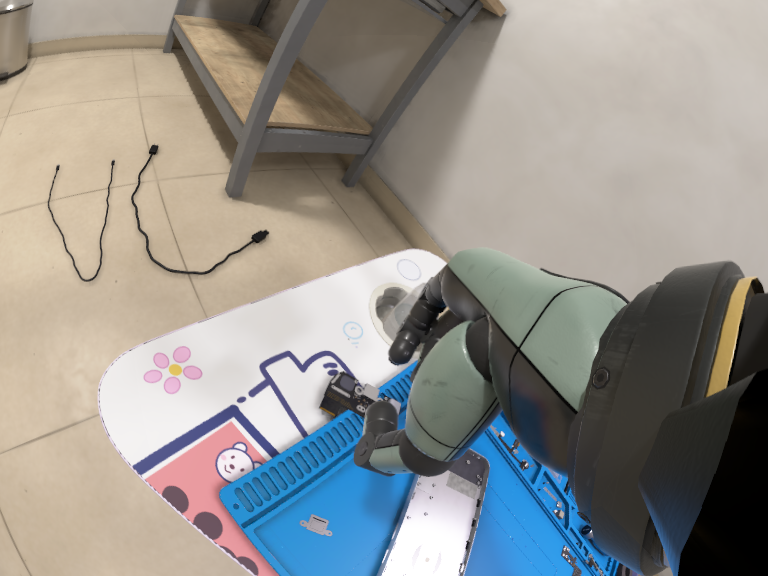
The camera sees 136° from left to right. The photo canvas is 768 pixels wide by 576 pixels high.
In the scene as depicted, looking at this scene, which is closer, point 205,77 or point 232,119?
point 232,119

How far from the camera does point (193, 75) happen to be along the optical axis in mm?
1183

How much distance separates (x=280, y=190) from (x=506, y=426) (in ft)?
3.233

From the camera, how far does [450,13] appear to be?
83.7cm

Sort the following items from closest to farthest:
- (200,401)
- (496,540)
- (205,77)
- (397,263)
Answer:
1. (200,401)
2. (496,540)
3. (397,263)
4. (205,77)

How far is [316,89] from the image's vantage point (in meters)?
1.107

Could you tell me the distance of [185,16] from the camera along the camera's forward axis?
3.476 ft

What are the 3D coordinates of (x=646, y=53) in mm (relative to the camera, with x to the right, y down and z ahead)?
(736, -658, 513)

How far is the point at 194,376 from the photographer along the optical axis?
0.570 feet

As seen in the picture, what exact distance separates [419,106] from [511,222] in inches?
21.11

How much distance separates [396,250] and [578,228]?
628 mm

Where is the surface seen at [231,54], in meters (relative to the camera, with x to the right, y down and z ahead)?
(-0.617, -0.945, 0.963)

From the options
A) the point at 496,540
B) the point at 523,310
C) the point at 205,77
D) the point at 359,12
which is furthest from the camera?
the point at 359,12

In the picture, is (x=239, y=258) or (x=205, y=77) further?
(x=205, y=77)

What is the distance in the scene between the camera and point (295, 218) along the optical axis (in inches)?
38.39

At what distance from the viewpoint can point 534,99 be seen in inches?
31.03

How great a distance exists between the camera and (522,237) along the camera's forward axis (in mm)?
949

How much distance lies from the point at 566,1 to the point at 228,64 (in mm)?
1171

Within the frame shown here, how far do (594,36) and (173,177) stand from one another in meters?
1.329

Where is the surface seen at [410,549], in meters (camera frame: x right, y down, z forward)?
(0.018, 0.178, 0.169)

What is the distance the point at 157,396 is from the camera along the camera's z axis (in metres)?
0.152

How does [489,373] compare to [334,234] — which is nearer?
[489,373]

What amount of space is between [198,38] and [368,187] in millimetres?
1054
